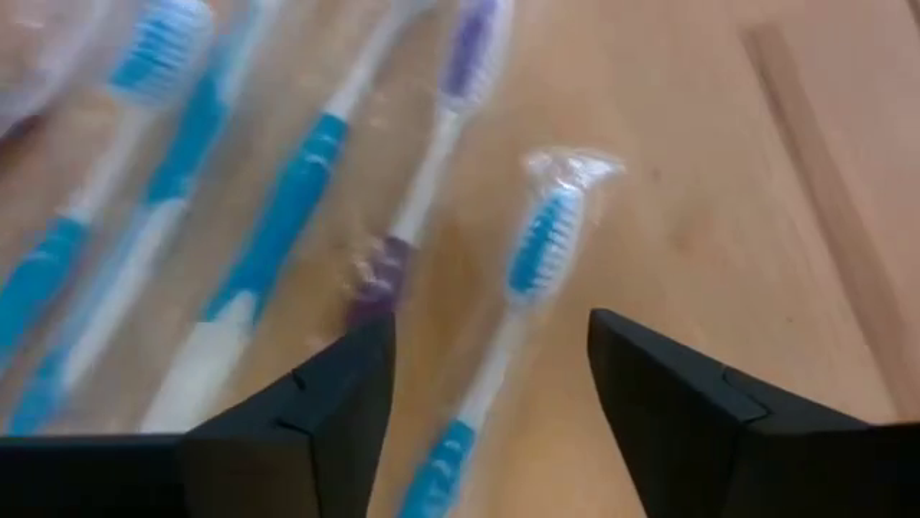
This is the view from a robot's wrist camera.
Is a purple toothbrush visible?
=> yep
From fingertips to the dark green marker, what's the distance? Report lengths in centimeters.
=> not in this picture
